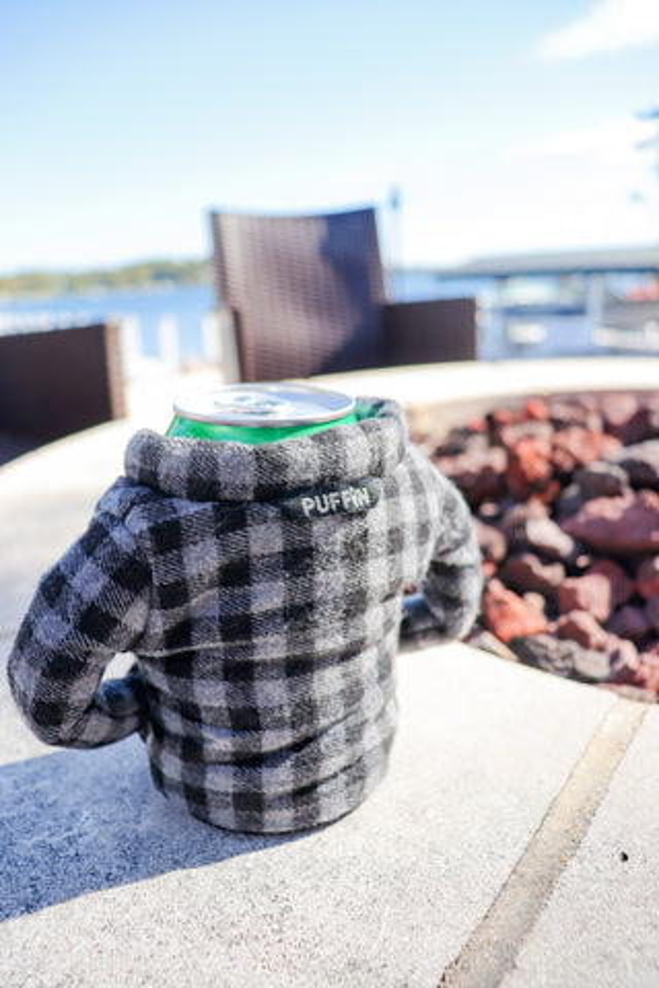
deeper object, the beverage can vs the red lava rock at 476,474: The red lava rock
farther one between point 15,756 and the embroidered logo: Point 15,756
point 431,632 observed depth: 0.422 meters
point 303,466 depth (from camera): 0.329 meters
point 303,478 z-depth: 0.330 meters
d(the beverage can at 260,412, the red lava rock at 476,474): 0.356 meters
